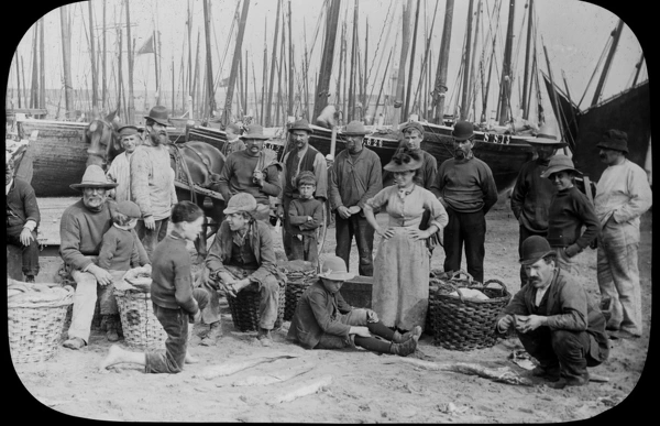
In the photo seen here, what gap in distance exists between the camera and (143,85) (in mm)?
6246

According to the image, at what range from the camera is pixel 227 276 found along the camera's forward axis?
19.5 ft

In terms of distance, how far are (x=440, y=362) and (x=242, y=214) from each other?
1.91 metres

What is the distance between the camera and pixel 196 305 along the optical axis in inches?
199

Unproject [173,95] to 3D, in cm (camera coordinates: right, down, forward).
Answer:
(-130, -97, 621)

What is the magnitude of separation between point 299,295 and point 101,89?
240cm

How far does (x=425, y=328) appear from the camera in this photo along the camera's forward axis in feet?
20.7

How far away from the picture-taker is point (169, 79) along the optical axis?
6.14 metres

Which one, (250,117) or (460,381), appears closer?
(460,381)

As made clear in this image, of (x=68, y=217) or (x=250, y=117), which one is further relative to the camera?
(x=250, y=117)

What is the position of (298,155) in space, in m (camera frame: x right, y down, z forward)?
(-0.30, -0.55, 7.28)

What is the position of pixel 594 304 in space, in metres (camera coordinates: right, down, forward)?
(1.82, 0.63, 5.16)

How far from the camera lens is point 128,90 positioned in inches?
246

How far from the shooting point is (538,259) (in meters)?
5.05

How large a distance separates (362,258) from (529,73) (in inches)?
96.3

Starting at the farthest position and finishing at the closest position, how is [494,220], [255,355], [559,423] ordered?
[494,220], [255,355], [559,423]

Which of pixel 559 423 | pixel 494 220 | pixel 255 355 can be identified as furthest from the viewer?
pixel 494 220

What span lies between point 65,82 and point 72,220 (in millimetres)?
1181

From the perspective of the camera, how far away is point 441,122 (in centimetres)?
698

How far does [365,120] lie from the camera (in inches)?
320

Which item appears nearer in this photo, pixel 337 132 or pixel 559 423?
pixel 559 423

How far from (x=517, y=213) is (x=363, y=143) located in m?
1.78

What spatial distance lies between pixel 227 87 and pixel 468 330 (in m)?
2.82
